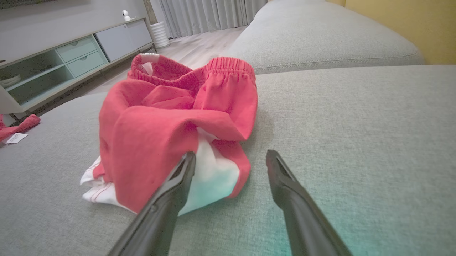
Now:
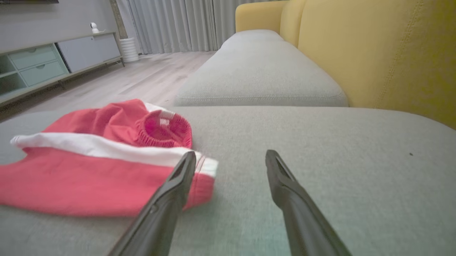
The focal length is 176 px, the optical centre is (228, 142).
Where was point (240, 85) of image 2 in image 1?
[289, 50]
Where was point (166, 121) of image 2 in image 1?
moved
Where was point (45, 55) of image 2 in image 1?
[86, 46]
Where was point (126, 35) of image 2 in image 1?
[156, 20]
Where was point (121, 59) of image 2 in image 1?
[153, 45]
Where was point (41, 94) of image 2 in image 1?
[87, 84]
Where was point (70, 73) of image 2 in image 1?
[109, 62]
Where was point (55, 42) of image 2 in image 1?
[93, 33]
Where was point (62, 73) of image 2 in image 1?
[102, 62]
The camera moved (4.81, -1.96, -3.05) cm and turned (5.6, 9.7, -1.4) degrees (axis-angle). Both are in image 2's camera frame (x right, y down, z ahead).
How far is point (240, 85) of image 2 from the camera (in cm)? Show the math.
In image 1: (289, 50)
Lens distortion: small
Corrected for the turn = (289, 50) rotated by (-5.6, -9.7, 1.4) degrees = (257, 75)
Disparity in x = 257 - 240 = 17 px
Pixels from centre = 257 - 228 = 29 px
Depth = (focal length * move right - pixels from centre * move ahead) / disparity = (176 * 4.81 - 29 * (-3.05)) / 17 = (846.56 - (-88.45)) / 17 = 935.01 / 17 = 55.0 cm
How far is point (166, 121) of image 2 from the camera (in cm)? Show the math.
In image 1: it moved, so can't triangulate
Estimated depth ~ 23.3 cm
